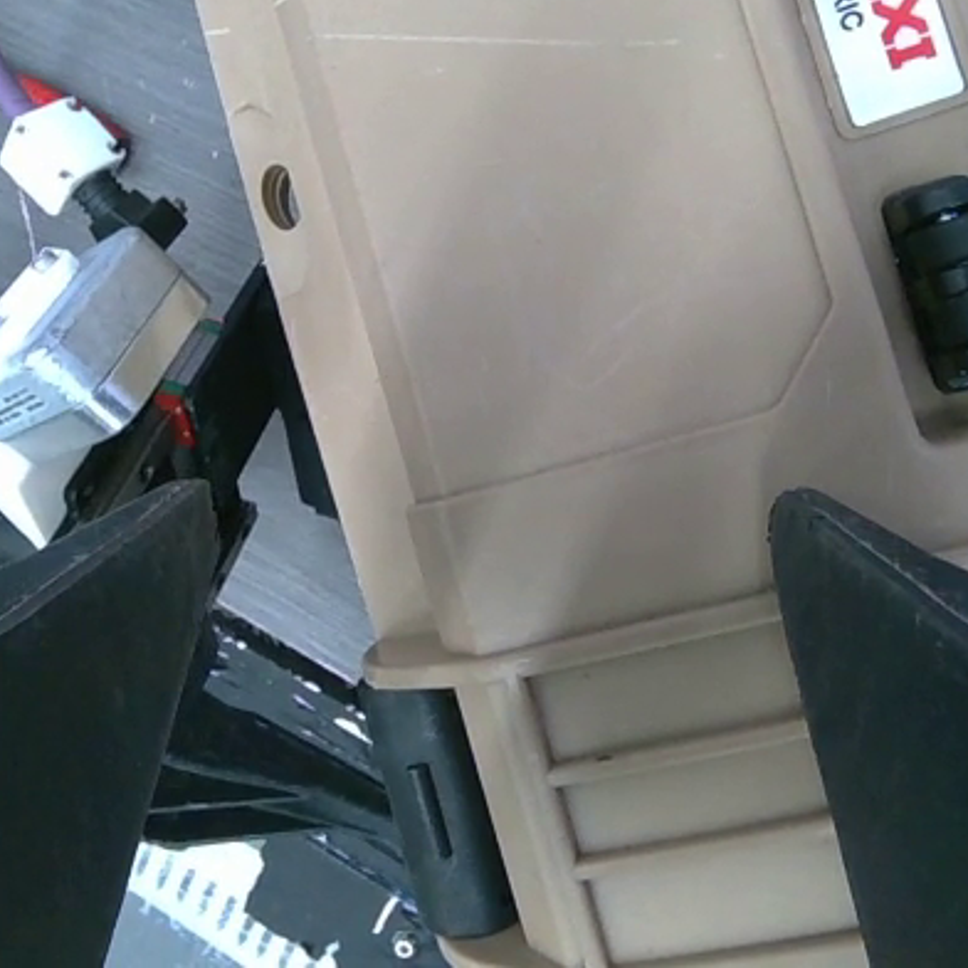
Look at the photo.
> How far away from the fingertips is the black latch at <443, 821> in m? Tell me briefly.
From the fingertips, the distance to the black latch at <443, 821> comes to 0.076m.
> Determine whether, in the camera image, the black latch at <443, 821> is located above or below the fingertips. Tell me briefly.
The black latch at <443, 821> appears below the fingertips in the camera image.
